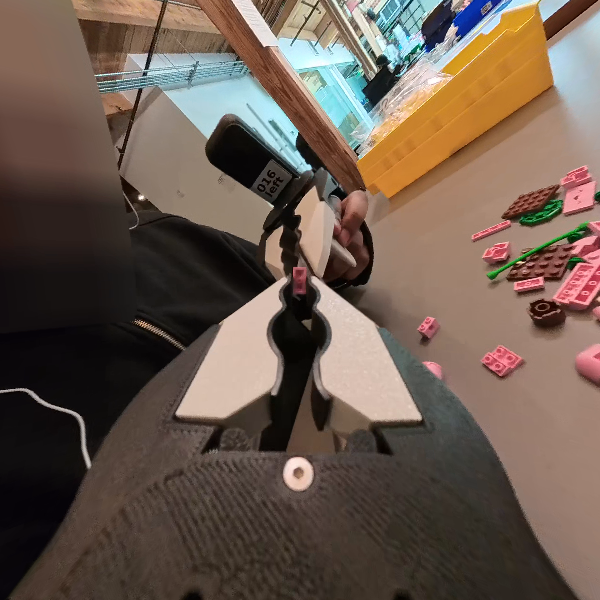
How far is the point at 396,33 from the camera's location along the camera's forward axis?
451.1 cm

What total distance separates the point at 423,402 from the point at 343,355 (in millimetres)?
26

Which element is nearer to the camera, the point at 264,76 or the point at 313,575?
the point at 313,575

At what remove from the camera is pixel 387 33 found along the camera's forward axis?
468.1 centimetres

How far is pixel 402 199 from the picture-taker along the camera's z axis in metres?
0.48

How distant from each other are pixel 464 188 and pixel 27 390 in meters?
0.52

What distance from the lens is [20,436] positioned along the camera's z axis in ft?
0.62

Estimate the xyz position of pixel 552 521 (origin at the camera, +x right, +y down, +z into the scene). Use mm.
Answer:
(109, 95, 108)

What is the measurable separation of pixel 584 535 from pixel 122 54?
16.369 feet

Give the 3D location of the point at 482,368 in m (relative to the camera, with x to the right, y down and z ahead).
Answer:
(0.124, 0.046, 0.170)

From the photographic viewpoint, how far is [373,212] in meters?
0.55

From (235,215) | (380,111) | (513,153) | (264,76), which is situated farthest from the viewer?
(235,215)

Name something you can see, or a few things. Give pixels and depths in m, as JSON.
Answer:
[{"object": "small pink plate", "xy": [299, 280], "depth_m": 0.138}]

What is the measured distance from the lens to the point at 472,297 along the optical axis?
21.6 centimetres

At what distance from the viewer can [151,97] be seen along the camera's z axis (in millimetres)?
3351

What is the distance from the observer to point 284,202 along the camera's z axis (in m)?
0.24

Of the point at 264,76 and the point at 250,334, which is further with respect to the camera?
the point at 264,76

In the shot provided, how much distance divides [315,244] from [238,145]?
0.13m
